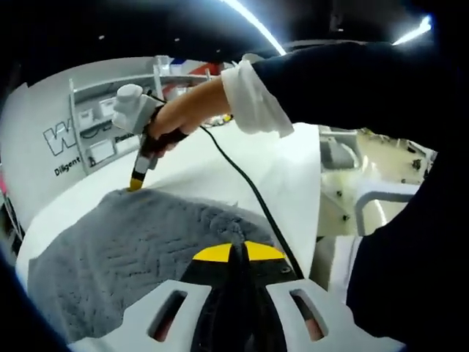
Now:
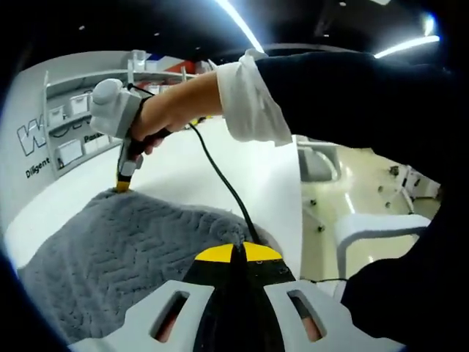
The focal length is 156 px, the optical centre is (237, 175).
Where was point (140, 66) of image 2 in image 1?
[165, 70]
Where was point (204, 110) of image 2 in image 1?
moved
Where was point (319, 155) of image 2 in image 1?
[343, 145]
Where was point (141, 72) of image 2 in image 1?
[166, 75]
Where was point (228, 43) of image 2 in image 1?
[247, 44]
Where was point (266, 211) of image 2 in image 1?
[296, 164]
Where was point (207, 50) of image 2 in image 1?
[227, 52]
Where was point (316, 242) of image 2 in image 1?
[341, 231]
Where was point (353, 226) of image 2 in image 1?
[365, 189]
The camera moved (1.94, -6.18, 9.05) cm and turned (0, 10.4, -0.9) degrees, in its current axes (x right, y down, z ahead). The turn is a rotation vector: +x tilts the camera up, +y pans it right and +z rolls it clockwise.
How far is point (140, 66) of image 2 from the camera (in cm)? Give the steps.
Same point in image 1: (165, 70)
Lens distortion: too large to triangulate
Estimated depth ≈ 180.2 cm
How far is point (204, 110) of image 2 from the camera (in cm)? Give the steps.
Same point in image 1: it moved, so can't triangulate
Estimated depth ≈ 18.9 cm
